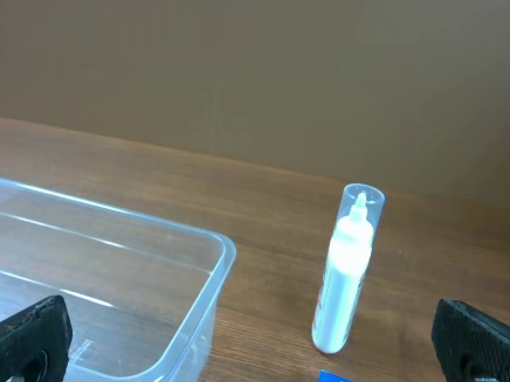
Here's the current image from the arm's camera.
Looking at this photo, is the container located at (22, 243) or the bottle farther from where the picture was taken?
container

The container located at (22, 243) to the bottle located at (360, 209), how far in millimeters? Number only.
342

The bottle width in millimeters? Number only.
27

